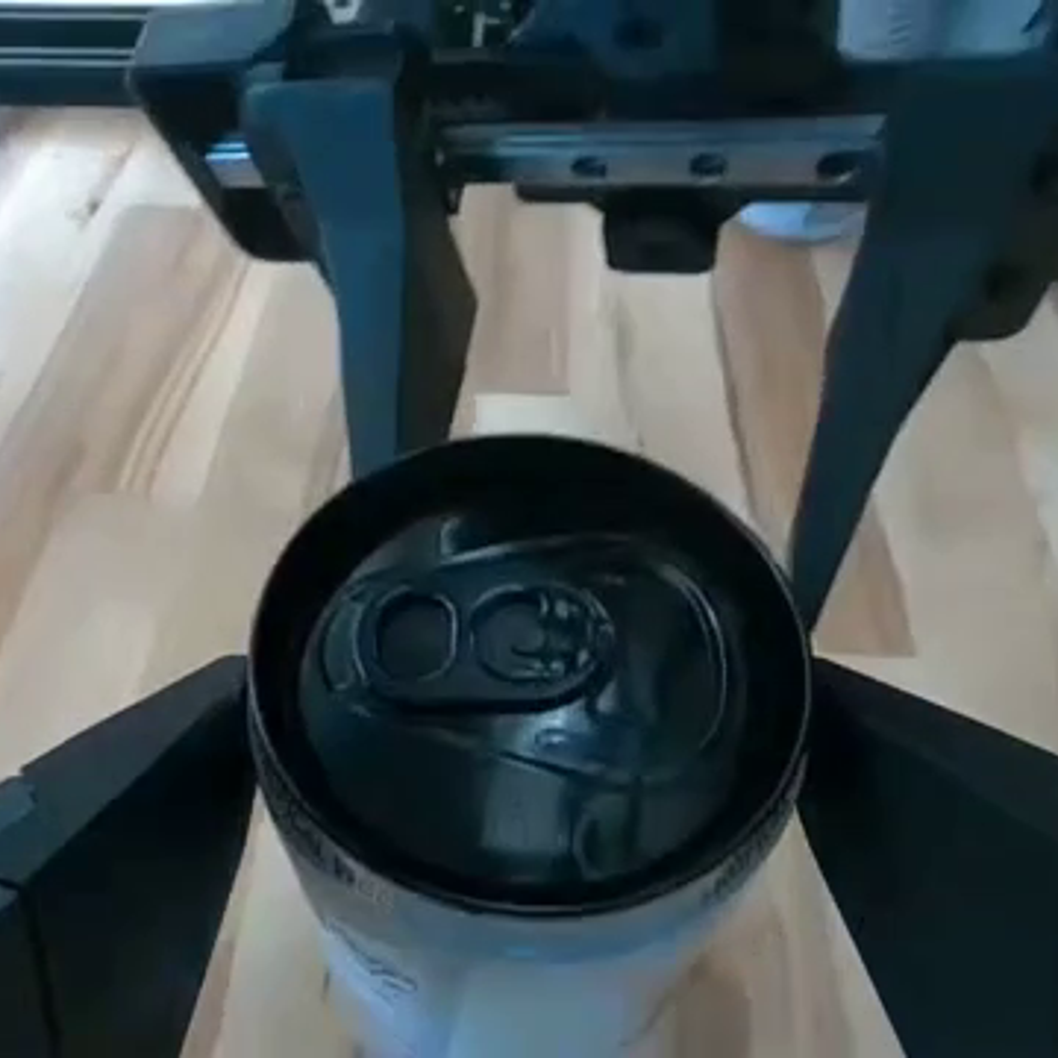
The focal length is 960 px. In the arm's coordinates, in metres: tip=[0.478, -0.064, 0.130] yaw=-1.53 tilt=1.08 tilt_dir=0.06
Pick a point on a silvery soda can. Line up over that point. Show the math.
Silvery soda can: at (530, 645)
Where the gripper would land: (535, 703)
Error right in the image: about -0.002 m
Error up in the image: about -0.005 m, ignoring height (the point only appears above the landing spot because of the viewpoint)
Image right, in the arm's axes = (cos(yaw), sin(yaw)) = (cos(-1.53), sin(-1.53)) = (0.041, -0.999)
Image up, in the arm's axes = (-sin(yaw), cos(yaw)) = (0.999, 0.041)
Move = error right * image right + error up * image up = -0.002 * (0.041, -0.999) + (-0.005) * (0.999, 0.041) = (-0.005, 0.002) m
New position = tip + move = (0.478, -0.064) + (-0.005, 0.002) = (0.473, -0.062) m
Length of the move = sqrt((-0.005)^2 + 0.002^2) = 0.005 m
Lined up before the move (within 0.02 m)? 0.005 < 0.02, so yes
